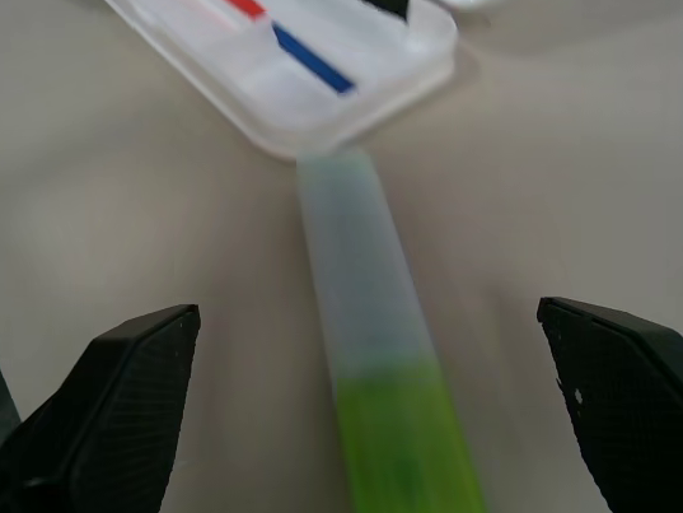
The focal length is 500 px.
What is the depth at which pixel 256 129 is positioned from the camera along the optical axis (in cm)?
18.3

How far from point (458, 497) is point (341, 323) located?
0.165 ft

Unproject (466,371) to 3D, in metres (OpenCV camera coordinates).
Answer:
(0.031, 0.028, 0.123)

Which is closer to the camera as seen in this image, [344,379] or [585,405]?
[585,405]

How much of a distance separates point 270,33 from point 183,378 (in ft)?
0.554

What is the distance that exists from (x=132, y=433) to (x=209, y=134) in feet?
0.477

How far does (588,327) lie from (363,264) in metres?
0.067

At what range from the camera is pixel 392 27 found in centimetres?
20.2

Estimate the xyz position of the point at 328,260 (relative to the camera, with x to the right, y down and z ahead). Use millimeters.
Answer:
(-4, 1, 145)

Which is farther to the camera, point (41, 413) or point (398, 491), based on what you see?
point (398, 491)

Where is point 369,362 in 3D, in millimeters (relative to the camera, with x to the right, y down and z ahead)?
(7, 26, 122)

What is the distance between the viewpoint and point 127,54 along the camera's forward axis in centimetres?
22.5

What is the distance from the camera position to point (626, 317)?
8.1 cm

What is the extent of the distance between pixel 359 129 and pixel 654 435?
0.453 ft

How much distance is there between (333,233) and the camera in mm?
149

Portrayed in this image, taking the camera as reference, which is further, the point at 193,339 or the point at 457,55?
the point at 457,55

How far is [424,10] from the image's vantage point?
0.194m

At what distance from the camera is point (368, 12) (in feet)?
0.684

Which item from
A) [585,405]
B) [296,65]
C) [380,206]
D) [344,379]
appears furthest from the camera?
[296,65]

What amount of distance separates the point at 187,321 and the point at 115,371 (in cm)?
3.0

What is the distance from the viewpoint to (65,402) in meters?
0.061

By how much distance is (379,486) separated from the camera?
0.103 meters

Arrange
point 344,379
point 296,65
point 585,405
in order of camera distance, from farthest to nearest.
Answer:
point 296,65 → point 344,379 → point 585,405
